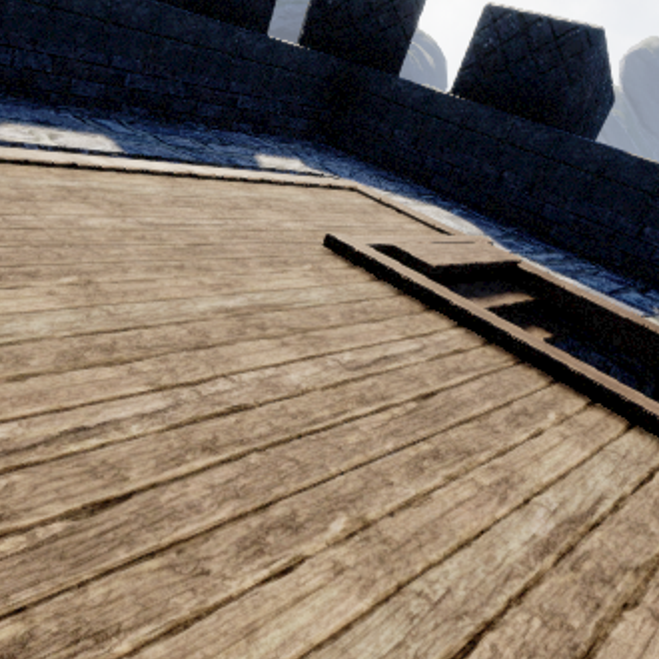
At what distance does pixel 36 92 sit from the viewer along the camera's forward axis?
5393 mm

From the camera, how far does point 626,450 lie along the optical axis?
2.84 meters

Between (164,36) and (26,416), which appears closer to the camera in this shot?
(26,416)

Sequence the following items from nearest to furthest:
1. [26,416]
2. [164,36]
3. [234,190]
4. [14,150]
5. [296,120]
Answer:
[26,416]
[14,150]
[234,190]
[164,36]
[296,120]

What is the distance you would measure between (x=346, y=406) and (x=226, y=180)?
10.1 feet

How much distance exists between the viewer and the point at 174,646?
3.98 ft

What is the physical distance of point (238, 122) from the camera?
7311mm

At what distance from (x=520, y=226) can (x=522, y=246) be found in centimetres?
92

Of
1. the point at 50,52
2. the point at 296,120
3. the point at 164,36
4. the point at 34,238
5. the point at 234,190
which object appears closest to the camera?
the point at 34,238

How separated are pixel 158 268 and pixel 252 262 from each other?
25.1 inches

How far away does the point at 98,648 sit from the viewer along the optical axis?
1.15 metres

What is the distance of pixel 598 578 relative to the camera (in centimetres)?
195

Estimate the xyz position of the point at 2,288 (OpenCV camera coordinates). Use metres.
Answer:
(-1.21, -0.15, 2.23)

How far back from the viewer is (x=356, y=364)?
2.70 metres

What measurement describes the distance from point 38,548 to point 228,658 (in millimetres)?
464

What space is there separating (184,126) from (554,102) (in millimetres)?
3842

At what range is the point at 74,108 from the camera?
5545 millimetres

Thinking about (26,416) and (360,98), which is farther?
(360,98)

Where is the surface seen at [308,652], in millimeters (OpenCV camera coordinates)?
(-51, 684, 1342)

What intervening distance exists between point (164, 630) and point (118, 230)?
235 centimetres

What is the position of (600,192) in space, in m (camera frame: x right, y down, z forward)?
(2.56, -1.32, 6.65)

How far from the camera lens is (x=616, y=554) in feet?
6.88

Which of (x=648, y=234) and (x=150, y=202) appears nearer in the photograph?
(x=150, y=202)
